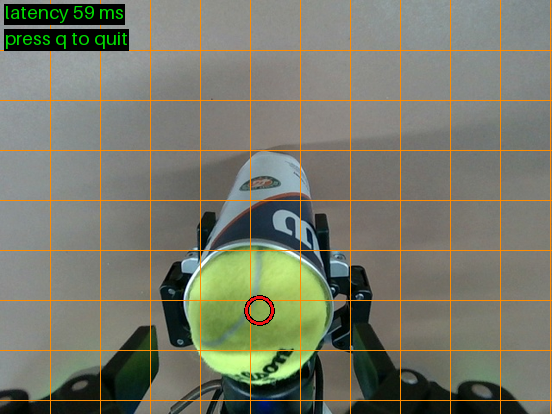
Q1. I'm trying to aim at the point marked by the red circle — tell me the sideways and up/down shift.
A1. right 0.1 inches, up 0.4 inches

